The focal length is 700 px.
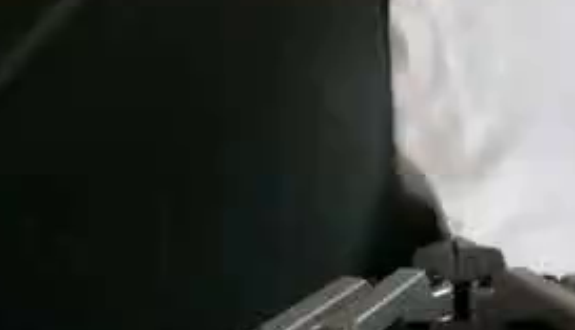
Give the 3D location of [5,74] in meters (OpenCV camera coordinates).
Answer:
(-0.141, -0.048, 0.384)

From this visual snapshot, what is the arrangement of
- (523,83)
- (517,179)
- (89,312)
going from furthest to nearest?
(523,83), (517,179), (89,312)

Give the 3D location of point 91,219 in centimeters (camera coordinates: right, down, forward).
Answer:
(-7.9, 2.2, 31.4)

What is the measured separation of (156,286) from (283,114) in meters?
0.125

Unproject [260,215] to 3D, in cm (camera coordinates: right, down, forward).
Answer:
(-1.0, 2.2, 31.9)

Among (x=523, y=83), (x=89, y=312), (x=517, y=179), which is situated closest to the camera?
(x=89, y=312)

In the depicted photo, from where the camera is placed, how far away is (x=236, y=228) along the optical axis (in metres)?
0.313

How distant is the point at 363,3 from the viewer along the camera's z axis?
48.1 cm

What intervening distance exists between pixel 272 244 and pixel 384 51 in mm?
178

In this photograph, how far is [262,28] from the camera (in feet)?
1.451

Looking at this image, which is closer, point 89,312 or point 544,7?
point 89,312

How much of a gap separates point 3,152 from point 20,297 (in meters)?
0.085

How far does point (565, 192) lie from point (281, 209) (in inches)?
5.59

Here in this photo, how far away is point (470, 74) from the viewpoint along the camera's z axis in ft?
1.353

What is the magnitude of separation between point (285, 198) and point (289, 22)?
0.540 ft

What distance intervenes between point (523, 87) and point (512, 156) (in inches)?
2.75

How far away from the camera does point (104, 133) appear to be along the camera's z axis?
356 millimetres

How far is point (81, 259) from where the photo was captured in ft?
0.977

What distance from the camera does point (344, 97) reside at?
39.2 cm

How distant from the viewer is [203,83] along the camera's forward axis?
0.394m

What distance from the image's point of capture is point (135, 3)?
45.4 cm

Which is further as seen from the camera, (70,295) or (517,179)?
(517,179)
